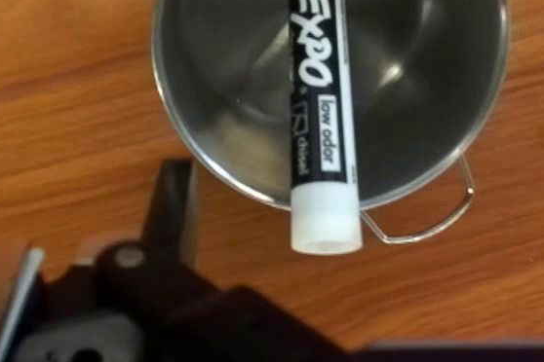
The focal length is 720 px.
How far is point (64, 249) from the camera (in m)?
0.275
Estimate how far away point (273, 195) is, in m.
0.199
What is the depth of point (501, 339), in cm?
30.4
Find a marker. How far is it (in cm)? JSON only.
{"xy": [327, 233], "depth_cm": 18.0}
